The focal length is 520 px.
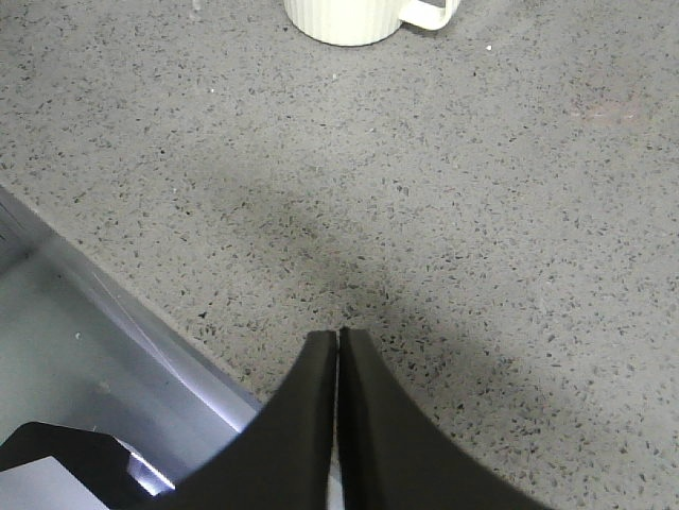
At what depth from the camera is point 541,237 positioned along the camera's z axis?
25.0 cm

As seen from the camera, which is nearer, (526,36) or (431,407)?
(431,407)

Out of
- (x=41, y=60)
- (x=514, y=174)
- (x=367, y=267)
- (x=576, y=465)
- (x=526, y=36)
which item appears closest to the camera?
(x=576, y=465)

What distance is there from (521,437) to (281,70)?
219mm

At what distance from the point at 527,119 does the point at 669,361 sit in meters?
0.137

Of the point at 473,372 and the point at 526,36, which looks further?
the point at 526,36

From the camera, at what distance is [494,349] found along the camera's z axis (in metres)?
0.223

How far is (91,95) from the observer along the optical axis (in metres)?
0.280

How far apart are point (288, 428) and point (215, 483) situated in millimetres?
16

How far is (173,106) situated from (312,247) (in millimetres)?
111

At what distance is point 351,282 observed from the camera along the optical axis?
0.773ft

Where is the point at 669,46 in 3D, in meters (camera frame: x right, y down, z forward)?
(0.203, -0.119, 0.319)

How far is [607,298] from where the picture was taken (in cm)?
23.6

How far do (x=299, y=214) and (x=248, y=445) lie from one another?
0.186 meters

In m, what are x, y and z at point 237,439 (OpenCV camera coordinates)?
(-0.014, 0.027, 0.072)

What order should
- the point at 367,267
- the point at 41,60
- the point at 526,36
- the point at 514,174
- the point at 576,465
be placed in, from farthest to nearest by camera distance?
the point at 526,36 > the point at 41,60 > the point at 514,174 > the point at 367,267 > the point at 576,465

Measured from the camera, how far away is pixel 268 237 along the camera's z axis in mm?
245

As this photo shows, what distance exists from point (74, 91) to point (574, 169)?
265 millimetres

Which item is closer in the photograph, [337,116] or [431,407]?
[431,407]

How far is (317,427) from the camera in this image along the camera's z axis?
0.250ft

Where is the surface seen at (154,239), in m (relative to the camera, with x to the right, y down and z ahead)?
(-0.084, -0.001, 0.242)

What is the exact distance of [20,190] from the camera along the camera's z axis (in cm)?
25.2

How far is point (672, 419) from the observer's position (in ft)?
0.697
